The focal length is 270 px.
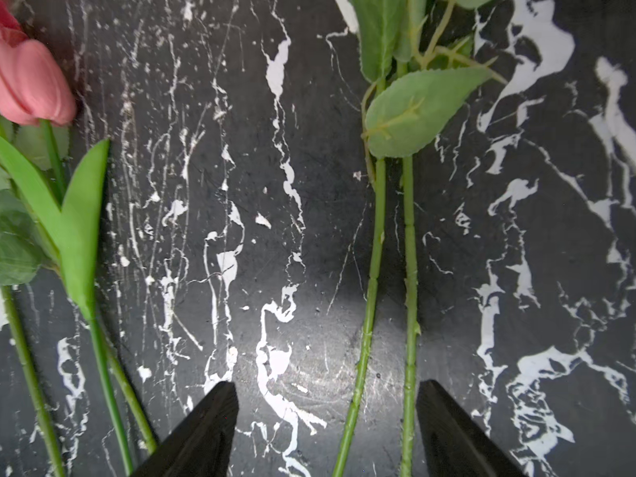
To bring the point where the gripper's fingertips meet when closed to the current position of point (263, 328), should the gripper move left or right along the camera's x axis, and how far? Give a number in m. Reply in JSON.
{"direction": "left", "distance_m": 0.037}

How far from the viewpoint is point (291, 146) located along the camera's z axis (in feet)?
0.498

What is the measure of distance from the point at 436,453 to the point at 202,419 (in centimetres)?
7.6

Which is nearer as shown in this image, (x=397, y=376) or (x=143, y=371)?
(x=397, y=376)

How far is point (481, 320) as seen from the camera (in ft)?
0.423

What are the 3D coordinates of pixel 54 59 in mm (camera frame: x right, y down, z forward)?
(-170, -108, 180)

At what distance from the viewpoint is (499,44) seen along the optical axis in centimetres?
12.1

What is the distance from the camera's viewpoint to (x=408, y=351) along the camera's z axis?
136mm

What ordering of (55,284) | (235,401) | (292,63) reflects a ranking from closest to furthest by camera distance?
(235,401), (292,63), (55,284)

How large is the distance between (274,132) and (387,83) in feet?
0.215

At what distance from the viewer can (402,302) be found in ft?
0.457

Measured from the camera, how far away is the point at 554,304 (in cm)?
12.0

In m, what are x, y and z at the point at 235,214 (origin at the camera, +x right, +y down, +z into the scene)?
(-0.050, -0.013, 0.164)

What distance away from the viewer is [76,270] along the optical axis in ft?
0.601

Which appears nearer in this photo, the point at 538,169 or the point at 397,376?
the point at 538,169

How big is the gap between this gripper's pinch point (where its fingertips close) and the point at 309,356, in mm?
63

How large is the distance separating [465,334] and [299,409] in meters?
0.103

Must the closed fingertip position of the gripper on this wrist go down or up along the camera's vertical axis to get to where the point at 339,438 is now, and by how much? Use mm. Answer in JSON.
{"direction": "down", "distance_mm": 56}

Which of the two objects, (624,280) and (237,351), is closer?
(624,280)

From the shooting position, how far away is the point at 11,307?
223mm

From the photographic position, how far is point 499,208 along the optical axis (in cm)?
12.4

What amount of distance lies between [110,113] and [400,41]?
0.191 m

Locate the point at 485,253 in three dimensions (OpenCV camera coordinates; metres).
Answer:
(0.082, 0.007, 0.127)

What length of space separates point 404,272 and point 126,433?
226 mm

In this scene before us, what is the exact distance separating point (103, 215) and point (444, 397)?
230mm

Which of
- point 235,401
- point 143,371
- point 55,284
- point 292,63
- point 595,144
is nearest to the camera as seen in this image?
point 235,401

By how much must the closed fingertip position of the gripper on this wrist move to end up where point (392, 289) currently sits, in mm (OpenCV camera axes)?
(36, -27, 46)
